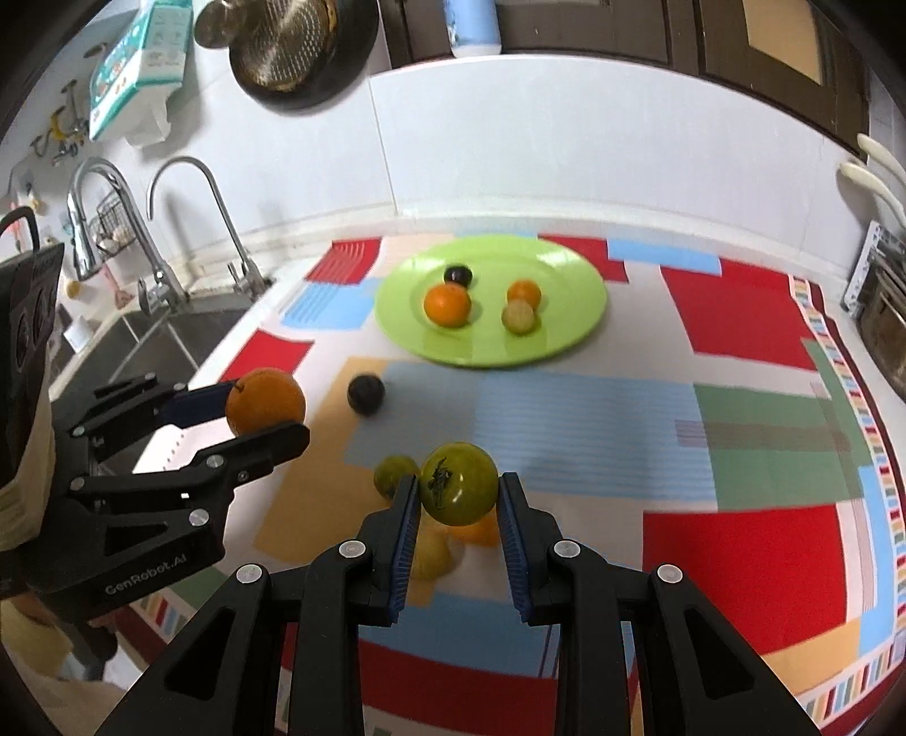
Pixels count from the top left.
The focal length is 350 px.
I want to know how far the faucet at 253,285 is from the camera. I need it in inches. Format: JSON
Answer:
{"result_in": 17.5}
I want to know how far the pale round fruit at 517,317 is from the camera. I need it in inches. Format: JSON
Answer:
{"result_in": 10.6}
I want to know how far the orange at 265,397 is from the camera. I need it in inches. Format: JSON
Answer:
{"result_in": 5.1}
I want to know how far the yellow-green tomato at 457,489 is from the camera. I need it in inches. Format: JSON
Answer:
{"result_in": 4.2}
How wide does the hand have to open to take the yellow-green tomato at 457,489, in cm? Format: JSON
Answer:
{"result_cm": 2.5}
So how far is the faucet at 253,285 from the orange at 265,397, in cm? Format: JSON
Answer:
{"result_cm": 41.9}
